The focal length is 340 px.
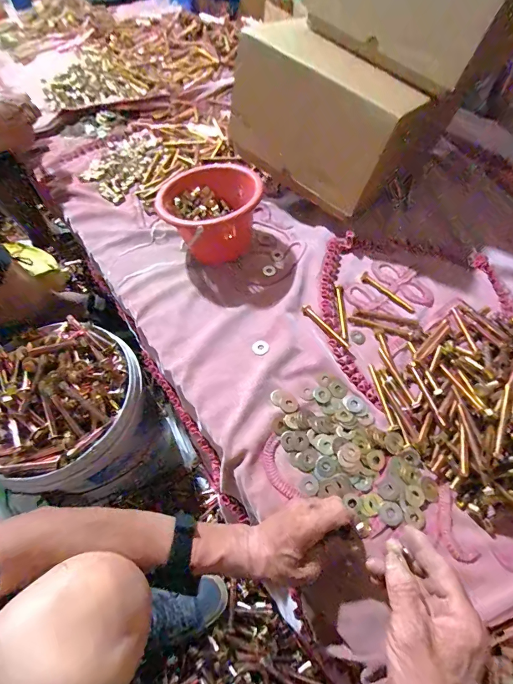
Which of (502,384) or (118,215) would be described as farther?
(118,215)

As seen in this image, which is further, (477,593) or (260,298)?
(260,298)

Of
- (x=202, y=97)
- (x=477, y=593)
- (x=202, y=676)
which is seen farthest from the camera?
(x=202, y=97)

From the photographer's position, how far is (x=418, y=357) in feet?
1.66

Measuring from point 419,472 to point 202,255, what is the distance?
0.49 m

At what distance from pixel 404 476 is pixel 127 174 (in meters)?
0.79

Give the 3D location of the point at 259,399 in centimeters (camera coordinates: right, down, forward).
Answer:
(0.4, 8.3, 49.4)

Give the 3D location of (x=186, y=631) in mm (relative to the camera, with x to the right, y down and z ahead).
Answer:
(-119, 496, 583)

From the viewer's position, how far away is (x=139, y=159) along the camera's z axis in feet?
2.63

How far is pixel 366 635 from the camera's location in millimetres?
357

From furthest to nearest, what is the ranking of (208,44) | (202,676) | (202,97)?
(208,44) > (202,97) > (202,676)

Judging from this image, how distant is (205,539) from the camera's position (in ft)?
1.21

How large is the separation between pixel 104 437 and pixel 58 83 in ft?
3.18

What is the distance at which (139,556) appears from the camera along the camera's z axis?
325 mm

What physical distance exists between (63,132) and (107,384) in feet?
2.18

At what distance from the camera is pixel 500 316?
55.5 cm

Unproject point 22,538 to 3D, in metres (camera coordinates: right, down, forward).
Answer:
(-0.207, 0.174, 0.305)

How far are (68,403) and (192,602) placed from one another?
41.2 cm

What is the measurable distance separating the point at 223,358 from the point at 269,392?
0.09 m

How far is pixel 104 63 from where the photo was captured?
105.9 cm

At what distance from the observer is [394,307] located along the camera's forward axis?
57.8cm

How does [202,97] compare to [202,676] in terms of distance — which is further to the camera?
[202,97]

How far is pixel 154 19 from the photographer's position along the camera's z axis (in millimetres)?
1169
